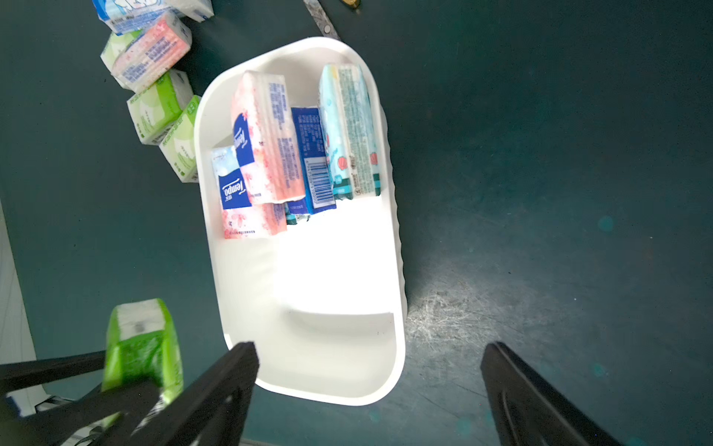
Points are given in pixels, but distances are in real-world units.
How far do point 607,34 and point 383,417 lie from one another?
35.0cm

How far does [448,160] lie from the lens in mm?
212

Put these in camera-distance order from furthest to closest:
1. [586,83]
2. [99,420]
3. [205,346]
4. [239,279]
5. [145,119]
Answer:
[205,346] → [145,119] → [239,279] → [586,83] → [99,420]

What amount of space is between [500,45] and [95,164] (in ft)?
1.793

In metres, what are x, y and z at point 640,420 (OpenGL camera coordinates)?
(0.205, -0.139, -0.184)

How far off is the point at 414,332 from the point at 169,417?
0.680 feet

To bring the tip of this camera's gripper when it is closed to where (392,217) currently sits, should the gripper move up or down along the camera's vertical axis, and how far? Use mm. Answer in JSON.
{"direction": "up", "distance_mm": 52}

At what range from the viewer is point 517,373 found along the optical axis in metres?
0.077

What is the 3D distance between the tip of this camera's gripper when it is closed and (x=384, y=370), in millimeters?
111

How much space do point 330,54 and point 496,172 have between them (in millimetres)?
151

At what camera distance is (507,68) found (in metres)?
0.193

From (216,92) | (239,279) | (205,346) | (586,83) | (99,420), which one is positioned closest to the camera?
(99,420)

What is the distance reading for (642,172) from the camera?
0.171 meters

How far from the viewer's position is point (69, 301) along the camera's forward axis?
0.436 meters

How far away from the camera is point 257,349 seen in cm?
22.9

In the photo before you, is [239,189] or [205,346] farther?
[205,346]

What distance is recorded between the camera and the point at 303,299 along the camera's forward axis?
0.891ft

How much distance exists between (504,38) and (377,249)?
18.9 centimetres

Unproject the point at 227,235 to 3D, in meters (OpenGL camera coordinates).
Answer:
(-0.119, -0.013, -0.221)

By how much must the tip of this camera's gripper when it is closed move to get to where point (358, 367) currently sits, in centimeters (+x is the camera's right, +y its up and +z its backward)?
(-0.8, -6.7, -11.8)

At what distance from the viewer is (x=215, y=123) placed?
222 millimetres

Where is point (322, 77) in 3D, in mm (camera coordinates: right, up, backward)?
(-23, 79, -149)

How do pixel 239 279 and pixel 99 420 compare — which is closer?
pixel 99 420

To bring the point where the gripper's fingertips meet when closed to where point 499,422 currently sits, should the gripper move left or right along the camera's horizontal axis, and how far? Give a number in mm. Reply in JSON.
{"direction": "right", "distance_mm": 41}

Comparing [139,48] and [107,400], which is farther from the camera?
[139,48]

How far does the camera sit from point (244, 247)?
0.242m

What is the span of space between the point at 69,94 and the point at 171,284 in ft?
1.075
